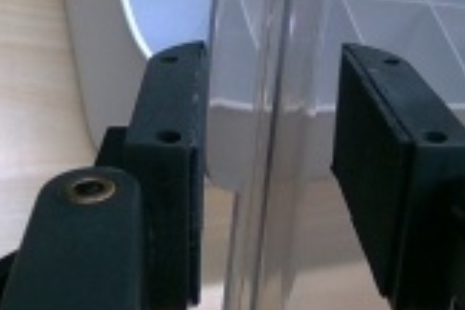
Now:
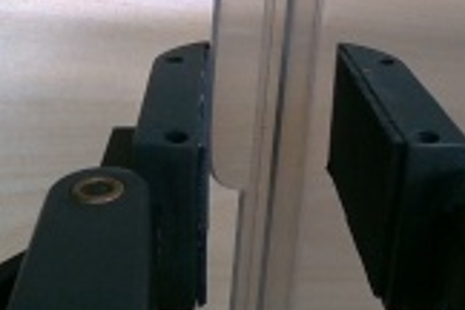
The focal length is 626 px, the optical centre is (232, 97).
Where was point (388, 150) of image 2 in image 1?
on the gripper
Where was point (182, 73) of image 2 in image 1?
on the gripper
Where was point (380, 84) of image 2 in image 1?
on the gripper
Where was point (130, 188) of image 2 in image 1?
on the gripper
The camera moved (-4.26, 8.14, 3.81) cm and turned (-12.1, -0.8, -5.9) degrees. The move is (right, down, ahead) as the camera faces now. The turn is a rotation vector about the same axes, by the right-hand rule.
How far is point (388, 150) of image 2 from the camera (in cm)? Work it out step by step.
Match in image 1: it moves with the camera, so can't triangulate
Depth ≈ 8.2 cm
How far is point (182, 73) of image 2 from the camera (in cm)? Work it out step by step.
Match in image 1: it moves with the camera, so can't triangulate
Depth ≈ 10.1 cm
